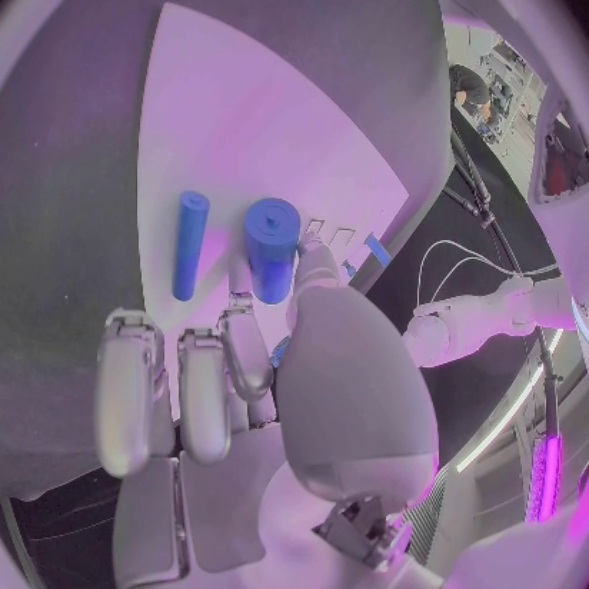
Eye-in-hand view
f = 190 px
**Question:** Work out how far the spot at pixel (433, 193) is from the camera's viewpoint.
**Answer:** 0.488 m

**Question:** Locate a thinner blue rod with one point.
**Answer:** (187, 246)

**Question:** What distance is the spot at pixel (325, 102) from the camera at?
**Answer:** 0.095 m

